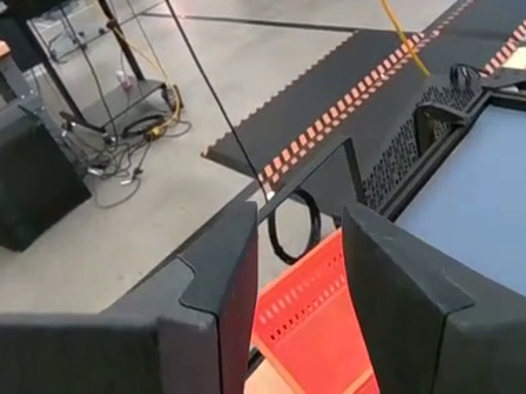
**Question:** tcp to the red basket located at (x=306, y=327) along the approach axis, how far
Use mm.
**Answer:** 217 mm.

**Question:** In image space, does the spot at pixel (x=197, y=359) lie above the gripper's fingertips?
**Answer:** No.

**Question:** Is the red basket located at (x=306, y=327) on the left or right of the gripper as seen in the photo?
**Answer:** Right.

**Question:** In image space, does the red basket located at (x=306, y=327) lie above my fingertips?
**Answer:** No.

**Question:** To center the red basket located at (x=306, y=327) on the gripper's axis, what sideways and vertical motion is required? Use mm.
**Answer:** Right 28 mm / down 224 mm.

